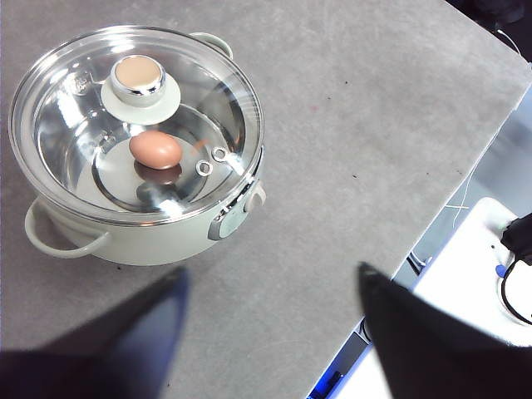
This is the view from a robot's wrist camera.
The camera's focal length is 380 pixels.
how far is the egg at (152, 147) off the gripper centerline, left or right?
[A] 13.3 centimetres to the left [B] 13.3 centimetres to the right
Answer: A
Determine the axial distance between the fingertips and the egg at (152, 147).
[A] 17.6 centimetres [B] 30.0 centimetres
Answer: B
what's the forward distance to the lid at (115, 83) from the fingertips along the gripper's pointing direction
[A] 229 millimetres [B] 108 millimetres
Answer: A
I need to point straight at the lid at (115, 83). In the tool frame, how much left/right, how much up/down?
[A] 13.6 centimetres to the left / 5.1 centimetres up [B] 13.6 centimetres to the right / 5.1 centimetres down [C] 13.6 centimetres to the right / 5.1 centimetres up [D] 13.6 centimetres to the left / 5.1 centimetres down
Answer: A
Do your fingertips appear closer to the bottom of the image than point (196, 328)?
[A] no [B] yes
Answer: A
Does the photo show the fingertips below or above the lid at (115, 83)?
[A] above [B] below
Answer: B
